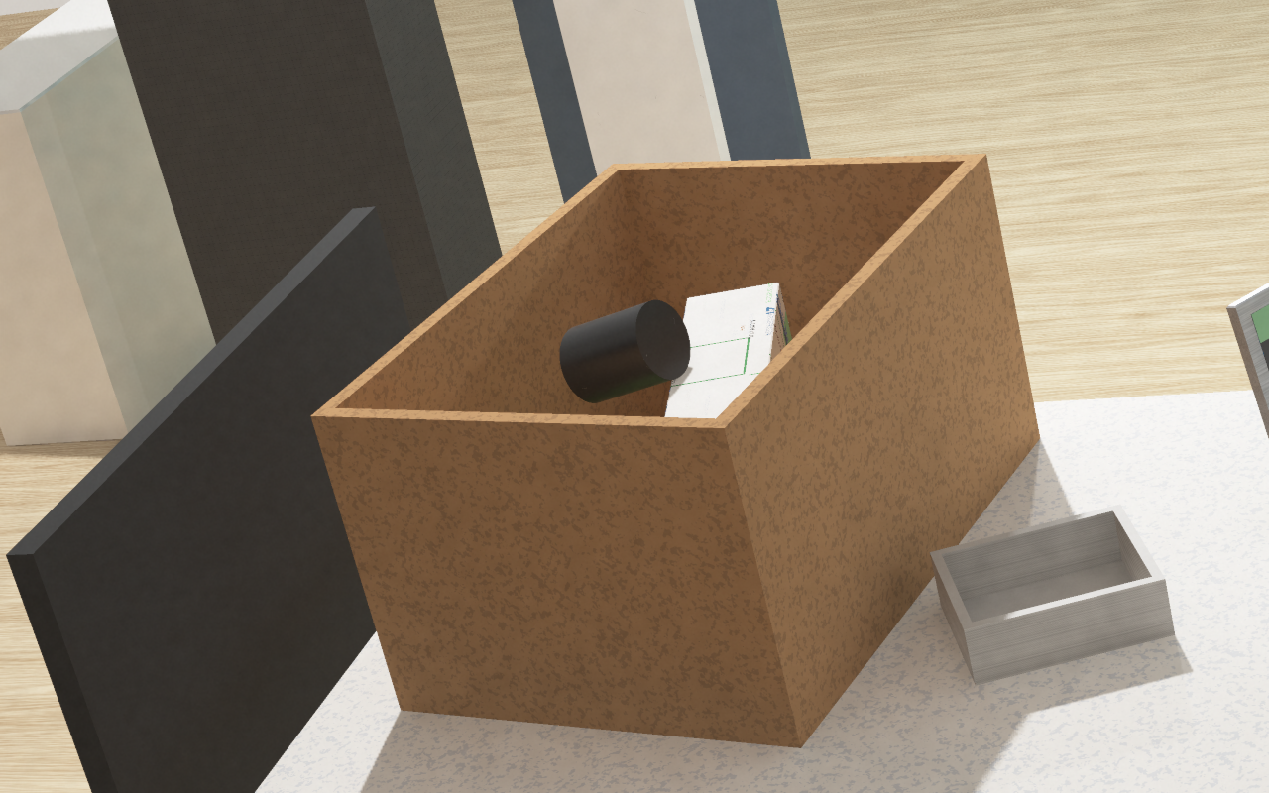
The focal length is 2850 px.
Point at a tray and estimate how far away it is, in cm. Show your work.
Location: (1051, 594)
Edge pixels: (947, 620), (1157, 567)
Span in the image = sqrt((1157 - 947)^2 + (620 - 567)^2) = 217 px
Real span: about 13.2 cm
Distance from the camera = focal length * real span / span in the image = 2850 * 13.2 / 217 = 173.4 cm
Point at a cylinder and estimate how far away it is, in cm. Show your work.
Location: (625, 352)
Edge pixels: (563, 372), (688, 331)
Span in the image = sqrt((688 - 563)^2 + (372 - 331)^2) = 132 px
Real span: about 8.5 cm
Distance from the camera = focal length * real span / span in the image = 2850 * 8.5 / 132 = 183.5 cm
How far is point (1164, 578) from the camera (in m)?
1.733
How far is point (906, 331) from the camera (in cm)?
184.2
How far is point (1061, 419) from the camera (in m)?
2.049
